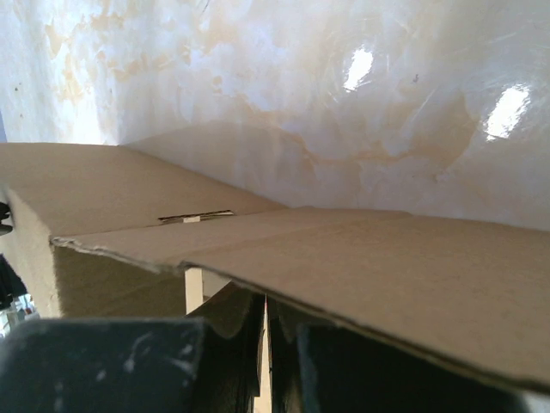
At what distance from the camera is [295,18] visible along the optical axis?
12.3cm

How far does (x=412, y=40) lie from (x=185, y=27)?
0.119 meters

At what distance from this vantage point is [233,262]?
69mm

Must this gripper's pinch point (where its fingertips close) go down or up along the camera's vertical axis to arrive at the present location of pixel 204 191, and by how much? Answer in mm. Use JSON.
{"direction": "up", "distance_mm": 28}

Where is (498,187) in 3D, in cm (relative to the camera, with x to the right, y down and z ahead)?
(6.1, -0.6, 9.1)

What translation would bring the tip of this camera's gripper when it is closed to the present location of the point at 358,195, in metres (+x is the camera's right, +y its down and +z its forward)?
(0.034, -0.025, -0.027)

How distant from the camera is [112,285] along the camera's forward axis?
95 millimetres

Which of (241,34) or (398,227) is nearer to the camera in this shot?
(398,227)

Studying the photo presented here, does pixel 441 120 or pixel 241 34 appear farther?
pixel 241 34

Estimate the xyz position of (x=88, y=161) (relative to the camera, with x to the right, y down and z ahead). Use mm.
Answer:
(-98, -25, 177)

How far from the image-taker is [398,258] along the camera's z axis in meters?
0.072

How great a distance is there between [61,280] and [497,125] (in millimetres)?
122

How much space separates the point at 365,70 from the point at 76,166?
13.9 centimetres

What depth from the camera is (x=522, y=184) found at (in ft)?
0.286

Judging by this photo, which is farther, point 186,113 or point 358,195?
point 186,113

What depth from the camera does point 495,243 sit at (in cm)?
8.0

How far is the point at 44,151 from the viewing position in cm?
18.4

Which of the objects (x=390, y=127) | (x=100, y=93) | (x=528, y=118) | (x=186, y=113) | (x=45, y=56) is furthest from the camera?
(x=45, y=56)

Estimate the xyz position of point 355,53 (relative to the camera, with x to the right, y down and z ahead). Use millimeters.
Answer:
(26, -51, 110)

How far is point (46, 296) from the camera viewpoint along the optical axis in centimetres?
10.0

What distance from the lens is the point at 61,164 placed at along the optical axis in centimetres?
16.1

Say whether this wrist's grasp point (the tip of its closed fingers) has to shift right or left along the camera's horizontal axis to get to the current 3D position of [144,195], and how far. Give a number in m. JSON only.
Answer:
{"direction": "left", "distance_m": 0.046}

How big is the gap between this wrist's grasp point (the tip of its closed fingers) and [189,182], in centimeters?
5.2

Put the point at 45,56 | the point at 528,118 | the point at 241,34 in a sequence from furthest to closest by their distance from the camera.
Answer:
the point at 45,56 > the point at 241,34 > the point at 528,118

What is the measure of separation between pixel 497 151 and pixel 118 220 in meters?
0.108

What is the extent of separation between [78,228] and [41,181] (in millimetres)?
57
